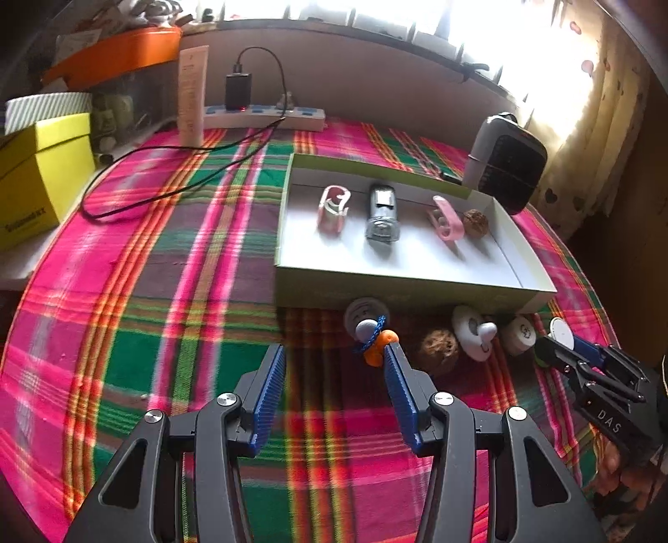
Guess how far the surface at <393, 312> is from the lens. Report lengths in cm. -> 16.3
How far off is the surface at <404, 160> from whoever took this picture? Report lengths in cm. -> 35.6
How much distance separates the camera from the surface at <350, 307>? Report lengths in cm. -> 14.6
